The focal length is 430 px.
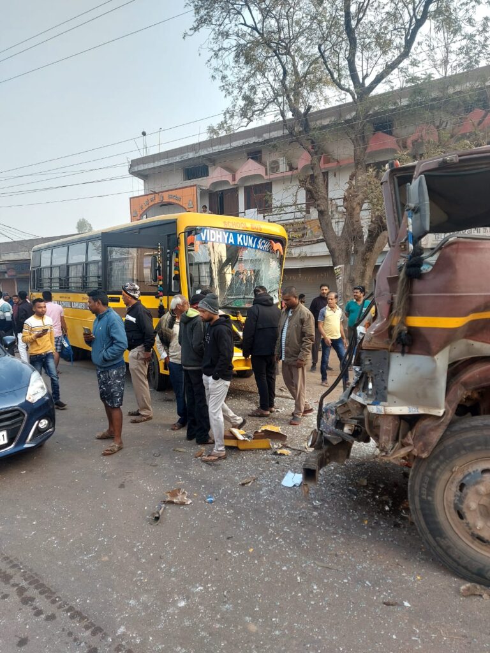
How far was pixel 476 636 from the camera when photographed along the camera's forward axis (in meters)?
2.28

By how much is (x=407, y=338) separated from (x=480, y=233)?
1575mm

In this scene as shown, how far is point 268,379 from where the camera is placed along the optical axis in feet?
20.8

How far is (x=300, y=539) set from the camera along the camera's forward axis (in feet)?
10.5

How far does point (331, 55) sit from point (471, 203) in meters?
10.5

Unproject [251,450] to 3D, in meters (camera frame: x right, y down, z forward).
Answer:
(0.08, 1.41, 4.91)

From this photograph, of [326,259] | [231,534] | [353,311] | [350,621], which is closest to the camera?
[350,621]

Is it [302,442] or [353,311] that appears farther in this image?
[353,311]

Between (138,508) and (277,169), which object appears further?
(277,169)

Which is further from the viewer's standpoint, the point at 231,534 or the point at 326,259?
the point at 326,259

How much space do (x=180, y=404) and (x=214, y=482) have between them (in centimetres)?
187

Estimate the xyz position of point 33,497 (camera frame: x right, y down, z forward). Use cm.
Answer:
(-195, 157, 397)

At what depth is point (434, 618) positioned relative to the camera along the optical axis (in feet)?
7.89

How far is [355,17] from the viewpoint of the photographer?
11430 millimetres

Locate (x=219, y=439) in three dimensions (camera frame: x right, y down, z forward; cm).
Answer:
(-28, 123, 470)

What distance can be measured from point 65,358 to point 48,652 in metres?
10.2

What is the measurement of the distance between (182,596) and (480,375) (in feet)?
7.47

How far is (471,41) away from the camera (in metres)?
10.9

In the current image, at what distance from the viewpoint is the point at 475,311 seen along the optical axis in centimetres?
259

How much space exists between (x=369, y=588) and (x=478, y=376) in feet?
4.83

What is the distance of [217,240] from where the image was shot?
753 centimetres

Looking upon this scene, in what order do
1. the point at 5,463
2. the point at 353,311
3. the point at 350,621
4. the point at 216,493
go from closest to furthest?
the point at 350,621 < the point at 216,493 < the point at 5,463 < the point at 353,311

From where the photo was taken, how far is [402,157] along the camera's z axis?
1098 centimetres
